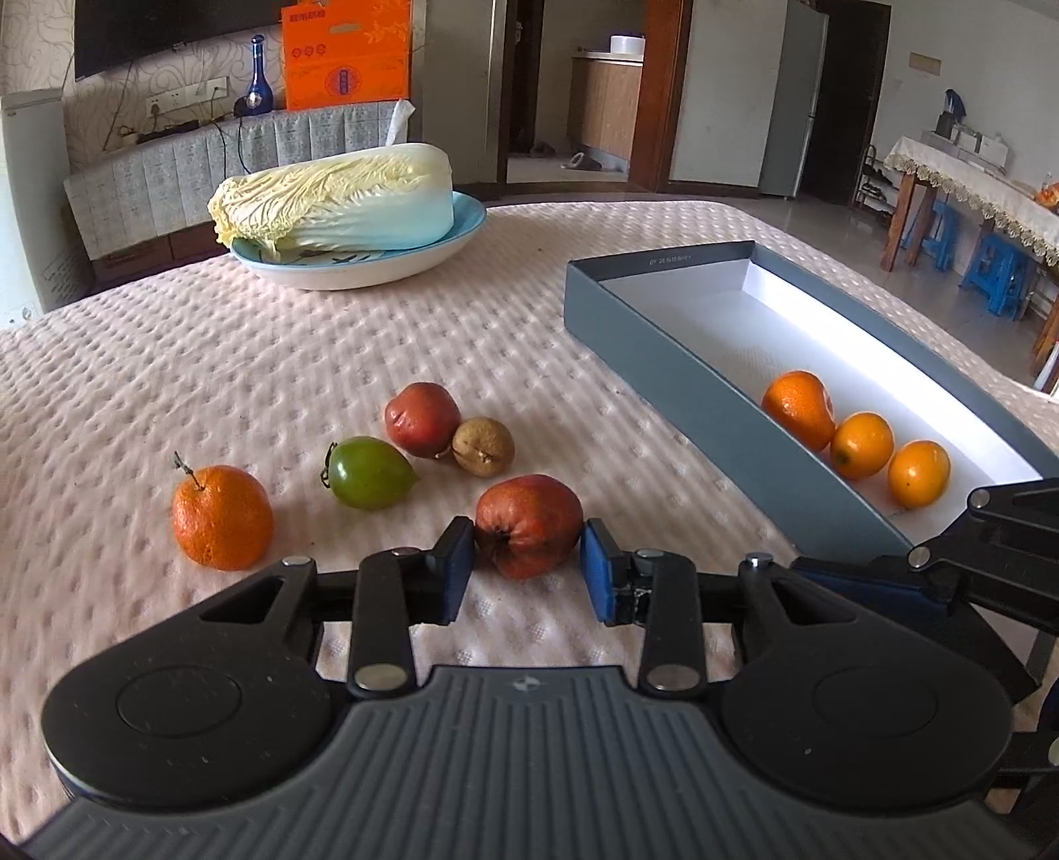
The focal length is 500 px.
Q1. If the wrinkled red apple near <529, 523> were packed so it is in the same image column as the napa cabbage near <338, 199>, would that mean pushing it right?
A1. No

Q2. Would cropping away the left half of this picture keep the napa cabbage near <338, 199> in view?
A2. No

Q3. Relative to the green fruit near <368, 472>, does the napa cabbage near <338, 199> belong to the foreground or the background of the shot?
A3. The background

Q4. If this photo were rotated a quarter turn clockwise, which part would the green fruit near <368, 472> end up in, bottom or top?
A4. Top

